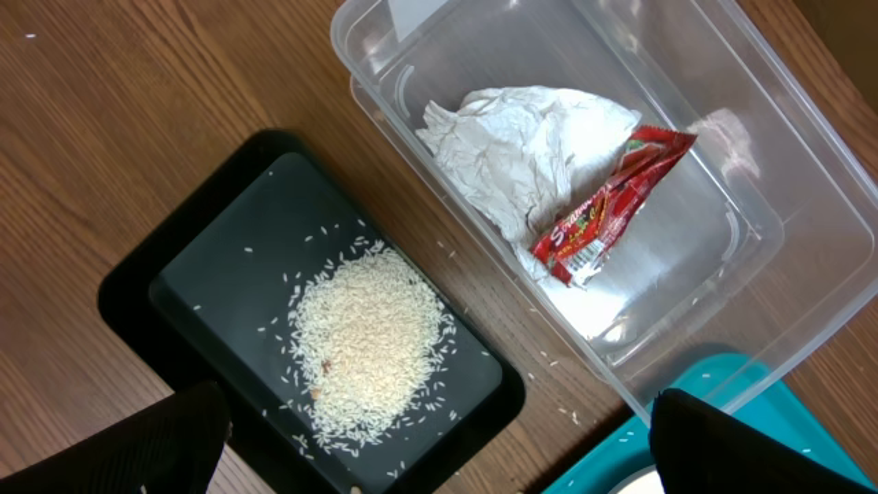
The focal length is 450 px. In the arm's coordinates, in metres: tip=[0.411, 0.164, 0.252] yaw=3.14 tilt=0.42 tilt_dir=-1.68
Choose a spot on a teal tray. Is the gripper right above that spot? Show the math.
Teal tray: at (775, 413)
Spot straight below the gripper: (423, 280)
Error right in the picture ≈ 0.288 m
Error up in the picture ≈ -0.108 m
Picture right, in the arm's axes = (cos(yaw), sin(yaw)) = (cos(3.14), sin(3.14)) = (-1.000, 0.002)
Picture up, in the arm's axes = (-sin(yaw), cos(yaw)) = (-0.002, -1.000)
Move = error right · picture right + error up · picture up = 0.288 · (-1.000, 0.002) + (-0.108) · (-0.002, -1.000) = (-0.288, 0.109) m
Target = tip + move = (0.411, 0.164) + (-0.288, 0.109) = (0.123, 0.273) m
Distance to move = √((-0.288)² + 0.109²) = 0.308 m
Lined up (within 0.02 m)? 0.308 ≥ 0.02, so no
